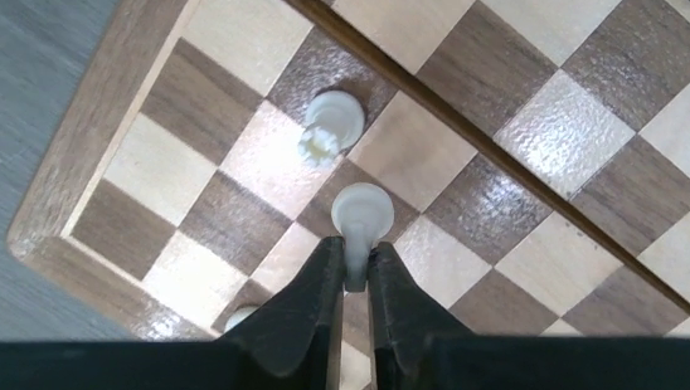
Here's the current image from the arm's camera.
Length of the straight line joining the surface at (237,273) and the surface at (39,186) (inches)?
~3 in

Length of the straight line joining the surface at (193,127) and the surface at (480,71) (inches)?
~4 in

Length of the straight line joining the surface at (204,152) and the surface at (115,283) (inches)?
~3 in

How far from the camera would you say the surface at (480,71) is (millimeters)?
That's 154 mm.

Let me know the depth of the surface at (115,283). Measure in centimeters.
21 cm, roughly.

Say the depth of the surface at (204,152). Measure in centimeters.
The surface at (204,152) sits about 18 cm away.

